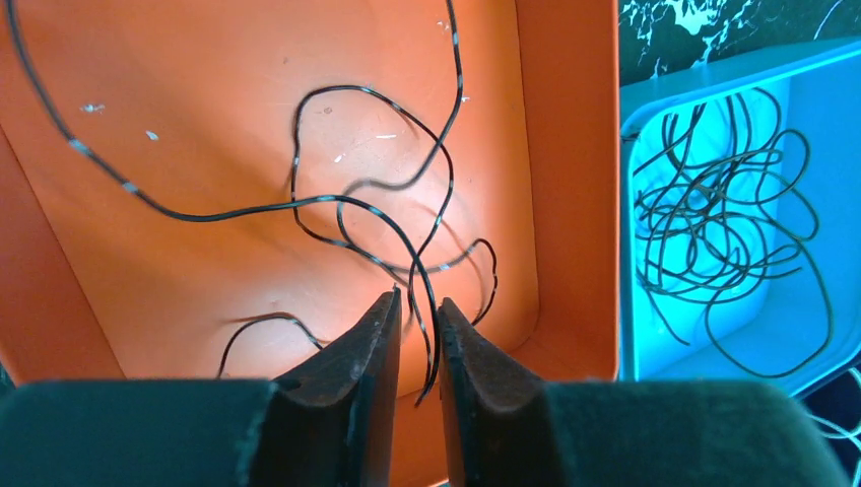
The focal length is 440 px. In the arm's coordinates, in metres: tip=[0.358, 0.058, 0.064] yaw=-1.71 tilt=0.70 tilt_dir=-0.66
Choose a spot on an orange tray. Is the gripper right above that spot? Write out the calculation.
Orange tray: pixel (569, 152)
Spot straight below the gripper: (376, 261)
Error right in the picture ≈ 0.070 m
Error up in the picture ≈ 0.047 m
Picture right, in the arm's axes = (cos(yaw), sin(yaw)) = (cos(-1.71), sin(-1.71)) = (-0.139, -0.990)
Picture up, in the arm's axes = (-sin(yaw), cos(yaw)) = (0.990, -0.139)
Move = error right × picture right + error up × picture up = 0.070 × (-0.139, -0.990) + 0.047 × (0.990, -0.139) = (0.037, -0.076) m
Goal = tip + move = (0.358, 0.058) + (0.037, -0.076) = (0.395, -0.018) m
Distance to move = √(0.037² + (-0.076)²) = 0.085 m
Lined up (within 0.02 m)? 0.085 ≥ 0.02, so no
